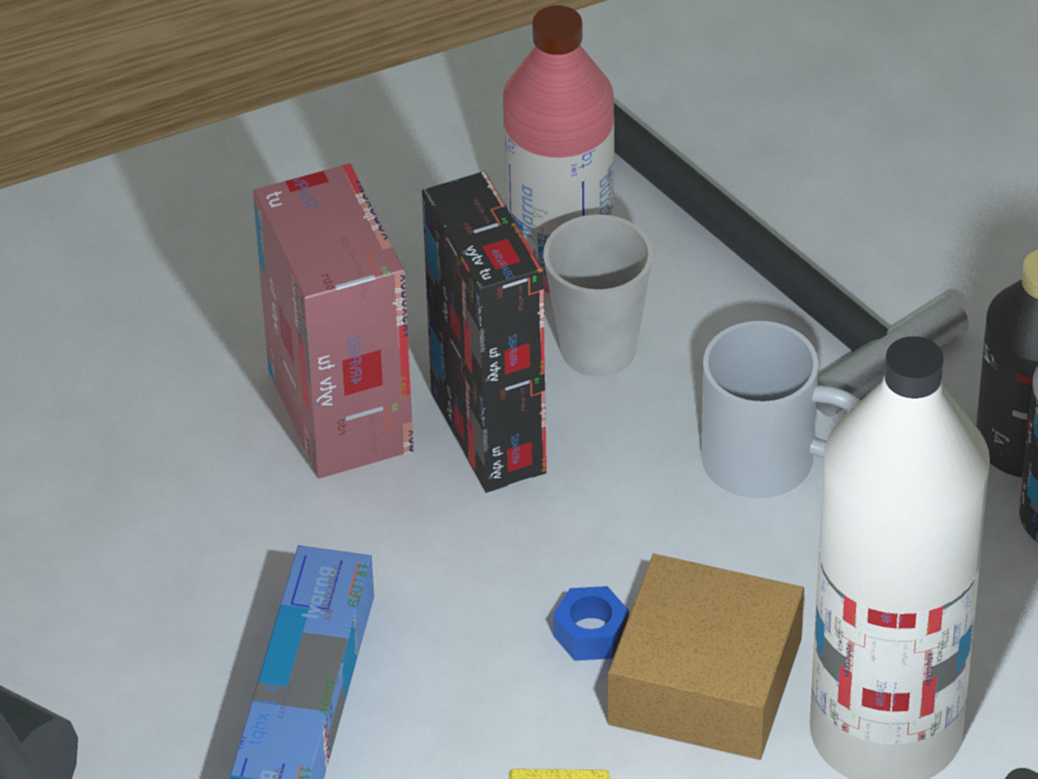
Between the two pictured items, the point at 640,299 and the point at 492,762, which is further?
the point at 640,299

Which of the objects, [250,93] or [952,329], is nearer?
[952,329]

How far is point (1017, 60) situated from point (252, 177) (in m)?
0.512

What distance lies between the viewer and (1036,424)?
248.4cm

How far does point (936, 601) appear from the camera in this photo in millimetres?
2315

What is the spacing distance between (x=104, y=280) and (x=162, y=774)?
1.301 feet

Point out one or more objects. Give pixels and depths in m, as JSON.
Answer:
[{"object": "box", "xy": [485, 331], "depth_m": 2.481}]

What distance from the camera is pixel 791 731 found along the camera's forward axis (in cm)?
245.9

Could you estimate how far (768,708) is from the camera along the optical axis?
2430mm

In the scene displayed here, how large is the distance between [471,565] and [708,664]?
186 mm

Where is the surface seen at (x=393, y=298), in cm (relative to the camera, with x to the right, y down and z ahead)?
(-7.4, -5.3, 250.5)

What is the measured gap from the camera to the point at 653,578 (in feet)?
8.117

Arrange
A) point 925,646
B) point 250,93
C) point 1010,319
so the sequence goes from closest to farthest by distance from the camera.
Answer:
point 925,646 → point 1010,319 → point 250,93

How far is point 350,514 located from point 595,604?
0.552 ft

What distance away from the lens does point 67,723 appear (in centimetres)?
223.6

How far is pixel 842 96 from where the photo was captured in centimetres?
281.4

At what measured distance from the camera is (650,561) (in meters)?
2.484

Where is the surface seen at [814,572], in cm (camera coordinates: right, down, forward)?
(17.5, 10.8, 253.9)
